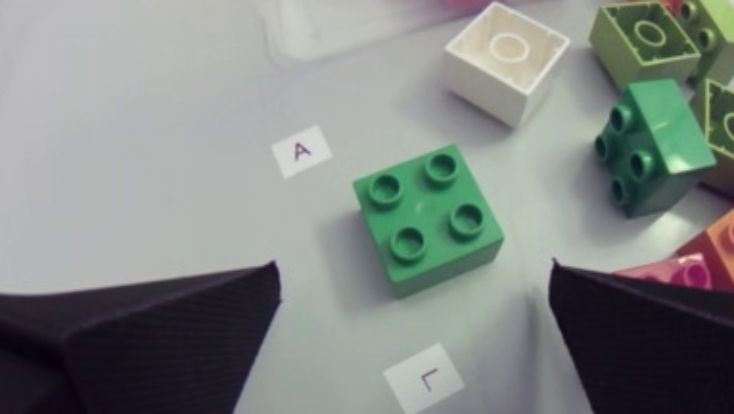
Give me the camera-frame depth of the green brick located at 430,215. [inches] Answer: 4.4 inches
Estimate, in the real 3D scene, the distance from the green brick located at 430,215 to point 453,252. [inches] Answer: 0.5 inches
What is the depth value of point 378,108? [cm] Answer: 15.2 centimetres
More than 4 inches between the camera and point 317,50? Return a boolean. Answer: true
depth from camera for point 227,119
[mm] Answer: 159 millimetres
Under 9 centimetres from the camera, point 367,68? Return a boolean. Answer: false
